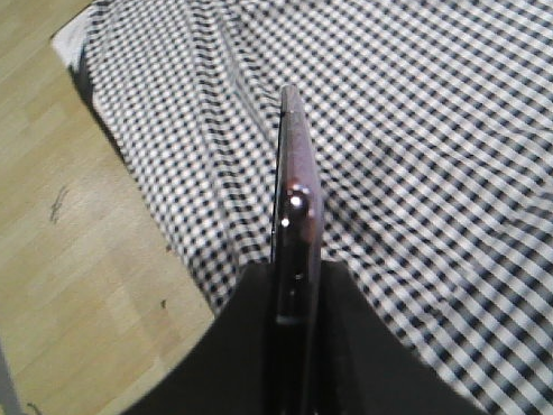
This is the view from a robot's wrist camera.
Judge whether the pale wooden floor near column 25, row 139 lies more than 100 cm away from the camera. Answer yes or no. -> Yes
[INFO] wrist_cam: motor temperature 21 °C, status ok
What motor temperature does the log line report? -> 21 °C
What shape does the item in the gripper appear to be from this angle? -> Long and narrow, with a rounded tip
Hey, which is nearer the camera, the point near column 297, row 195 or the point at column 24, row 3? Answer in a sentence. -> In the depth comparison of the point near column 297, row 195 and the point at column 24, row 3, the closer one is the point near column 297, row 195.
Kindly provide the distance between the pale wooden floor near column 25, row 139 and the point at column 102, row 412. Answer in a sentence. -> A string stretched from the pale wooden floor near column 25, row 139 to the point at column 102, row 412 would measure 108 cm.
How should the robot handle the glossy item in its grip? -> Hold it gently but firmly
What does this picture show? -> A dark gripper holds a shiny dark object above a black and white checked cloth, with a pale wooden surface to the left.
